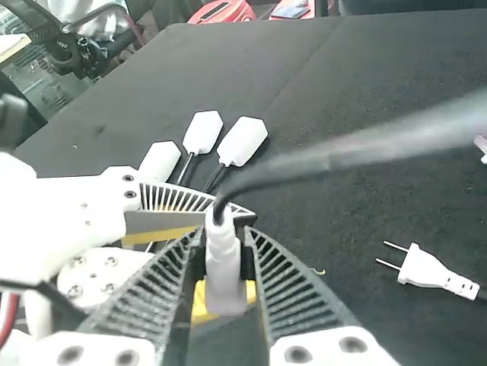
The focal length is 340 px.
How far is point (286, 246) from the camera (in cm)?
24.3
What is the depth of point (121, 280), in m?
0.117
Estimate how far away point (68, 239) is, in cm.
11.5
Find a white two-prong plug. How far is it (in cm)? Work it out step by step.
Location: (221, 267)
Edge pixels: (223, 211), (226, 316)
Apparent size = √((226 − 223)² + (316 − 211)²) = 105 px
Real size ≈ 3.5 cm
Distance from the camera = focal length × real size / apparent size = 340 × 3.5 / 105 = 11.3 cm
